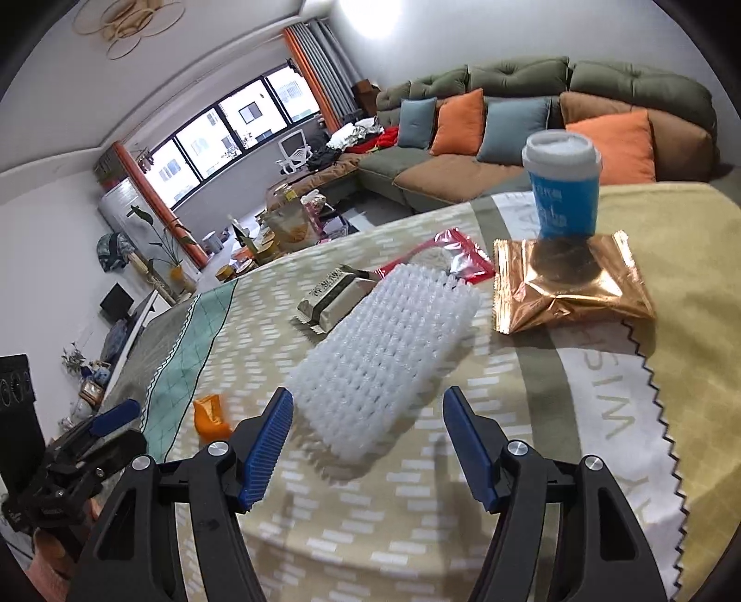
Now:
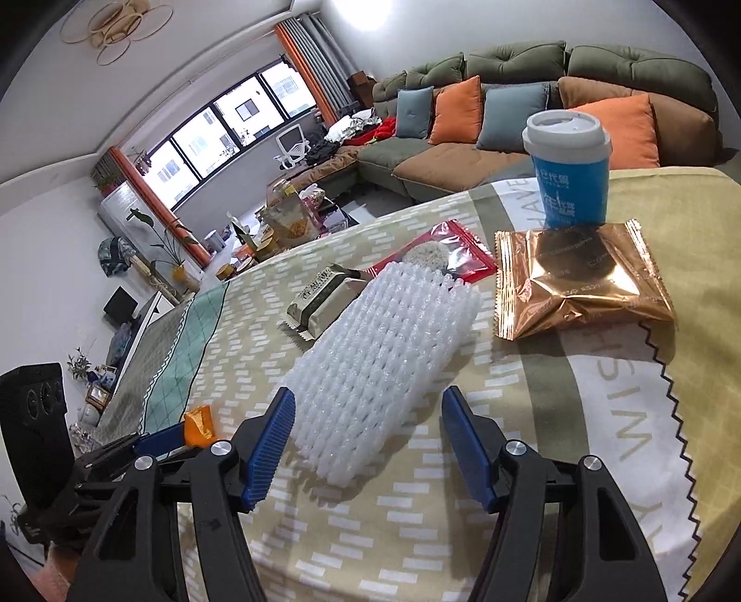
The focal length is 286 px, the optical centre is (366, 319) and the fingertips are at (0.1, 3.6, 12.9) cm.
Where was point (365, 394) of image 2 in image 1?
[377, 378]
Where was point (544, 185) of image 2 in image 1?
[539, 199]
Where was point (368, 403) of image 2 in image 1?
[380, 386]
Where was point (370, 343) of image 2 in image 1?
[381, 333]
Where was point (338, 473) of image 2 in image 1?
[351, 451]
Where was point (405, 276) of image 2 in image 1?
[412, 276]
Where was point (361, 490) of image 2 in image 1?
[372, 467]
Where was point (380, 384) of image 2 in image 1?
[391, 368]
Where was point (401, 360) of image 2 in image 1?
[410, 348]
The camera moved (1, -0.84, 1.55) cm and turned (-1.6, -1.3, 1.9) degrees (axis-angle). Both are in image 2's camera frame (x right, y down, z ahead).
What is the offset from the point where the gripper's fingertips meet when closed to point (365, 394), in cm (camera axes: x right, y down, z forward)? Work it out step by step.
Same point in image 1: (377, 378)
Lens distortion: small
With the camera's turn undone = (377, 378) rotated by (1.6, 1.3, -1.9) degrees = (385, 369)
Parallax in y = 369 - 394 = -25 px
Pixels from centre = 369 - 319 = 50 px
Depth = (focal length · move down - pixels from centre · move ahead) / parallax = (286 · (-0.84) - 50 · 1.55) / (-25) = (-240.24 - 77.5) / (-25) = -317.74 / (-25) = 12.7 cm
Right of the camera = (x - centre x) · depth / focal length = (365 - 366) · 12.7 / 286 = 0.0 cm
Down from the camera = (y - centre y) · depth / focal length = (394 - 319) · 12.7 / 286 = 3.3 cm
From the fingertips = (right, down, depth) - fingertips = (0.0, 3.3, 12.7) - (0.1, 3.6, 12.9) = (-0.1, -0.3, -0.2) cm
Would the fingertips close on that exact spot? yes
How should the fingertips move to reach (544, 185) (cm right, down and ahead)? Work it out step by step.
Same point in image 1: (539, 199)
Lens distortion: too large to triangulate
Depth ≈ 13.6 cm
Right of the camera ≈ 11.0 cm
Down from the camera ≈ -8.3 cm
From the fingertips = (right, down, depth) - fingertips = (11.0, -8.3, 13.6) - (0.1, 3.6, 12.9) = (10.9, -11.9, 0.7) cm
Would the fingertips close on that exact spot? no
